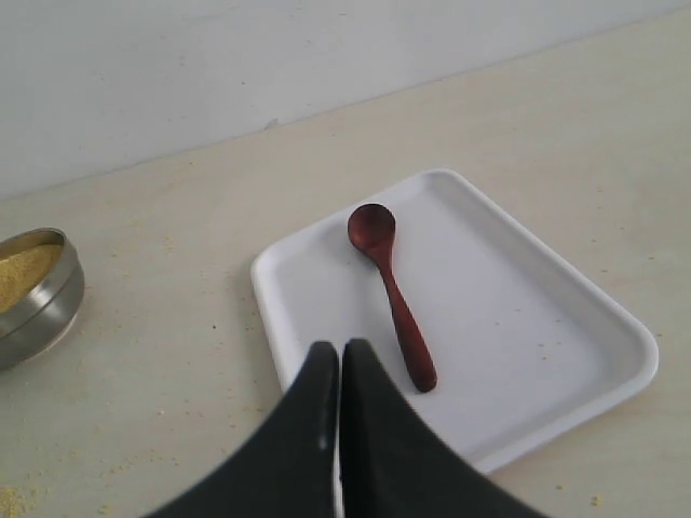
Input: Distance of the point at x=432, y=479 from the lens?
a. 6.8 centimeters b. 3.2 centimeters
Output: a. 6.8 centimeters
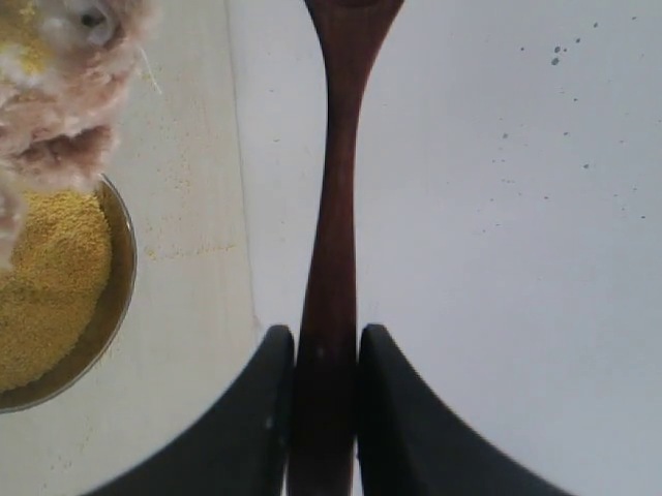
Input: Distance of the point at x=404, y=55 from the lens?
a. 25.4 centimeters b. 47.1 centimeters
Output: b. 47.1 centimeters
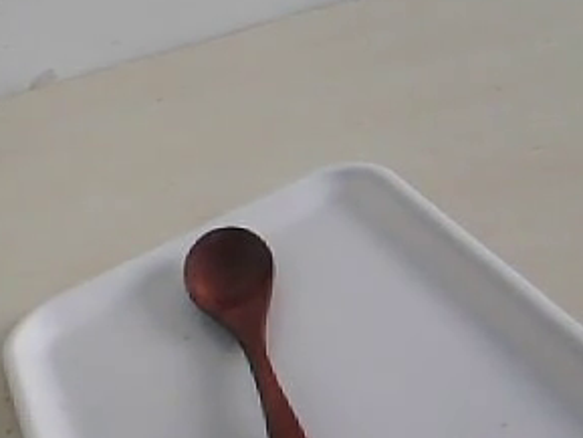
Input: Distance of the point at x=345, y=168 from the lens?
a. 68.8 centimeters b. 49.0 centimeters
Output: b. 49.0 centimeters
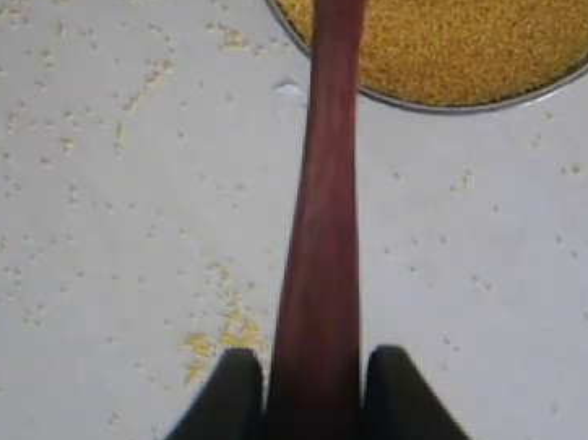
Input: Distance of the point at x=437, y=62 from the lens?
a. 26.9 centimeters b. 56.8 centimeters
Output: a. 26.9 centimeters
